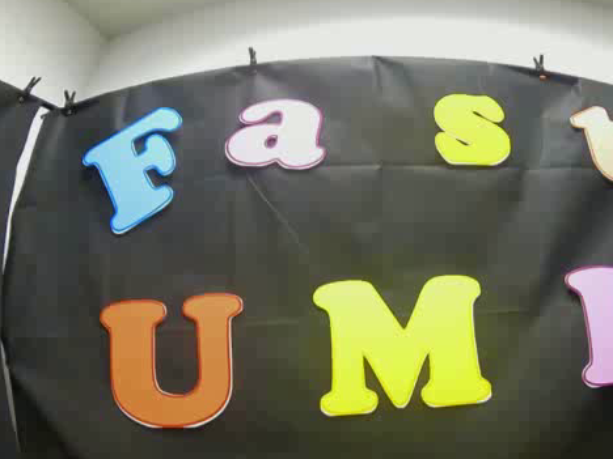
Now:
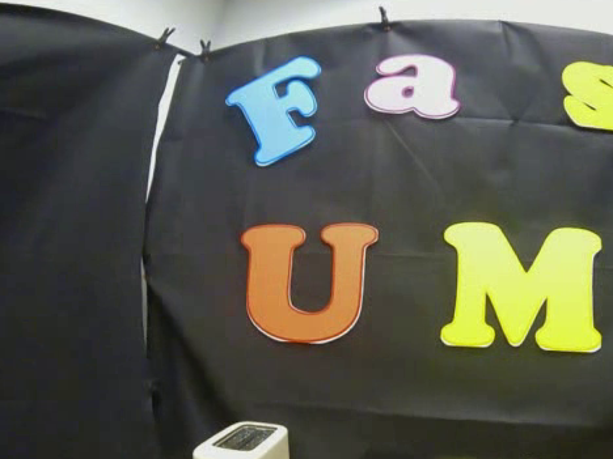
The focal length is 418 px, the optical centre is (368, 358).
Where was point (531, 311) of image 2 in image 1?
[413, 369]
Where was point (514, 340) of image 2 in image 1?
[399, 401]
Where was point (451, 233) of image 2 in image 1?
[320, 295]
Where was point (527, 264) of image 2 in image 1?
[403, 320]
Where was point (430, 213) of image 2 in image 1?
[296, 275]
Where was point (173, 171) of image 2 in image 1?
[28, 243]
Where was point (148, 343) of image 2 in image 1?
[19, 435]
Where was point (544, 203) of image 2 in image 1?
[417, 251]
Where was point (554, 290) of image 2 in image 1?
[435, 344]
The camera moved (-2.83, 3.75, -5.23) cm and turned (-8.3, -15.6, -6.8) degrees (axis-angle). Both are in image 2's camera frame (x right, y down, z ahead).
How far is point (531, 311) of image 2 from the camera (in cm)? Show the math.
Match in image 1: (413, 369)
Lens distortion: too large to triangulate
Depth ≈ 75.8 cm
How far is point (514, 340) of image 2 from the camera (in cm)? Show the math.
Match in image 1: (399, 401)
Lens distortion: too large to triangulate
Depth ≈ 77.1 cm
